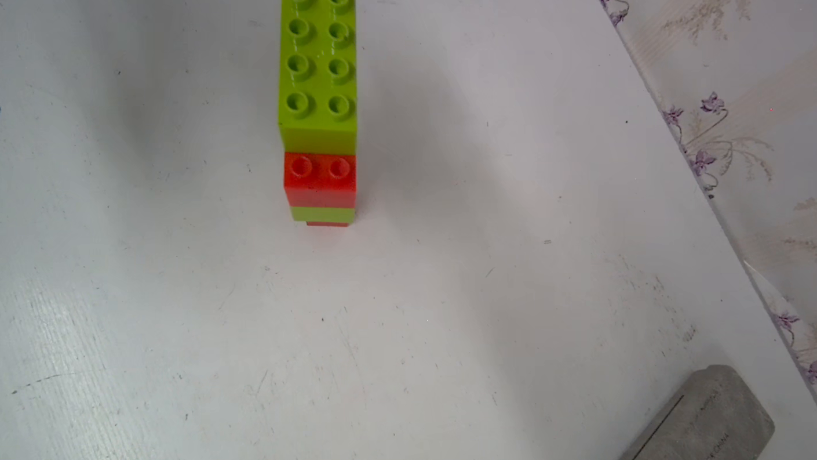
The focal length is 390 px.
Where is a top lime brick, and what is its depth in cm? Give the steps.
Position in the image: (318, 90)
Edge pixels: (280, 67), (355, 69)
Span in pixels = sqrt((355 - 280)^2 + (69 - 67)^2) = 75 px
Physical span ≈ 3.4 cm
Depth = focal length * physical span / span in pixels = 390 * 3.4 / 75 = 17.7 cm
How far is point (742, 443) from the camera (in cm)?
31.5
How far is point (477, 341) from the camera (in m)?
0.319
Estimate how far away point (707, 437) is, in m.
0.308
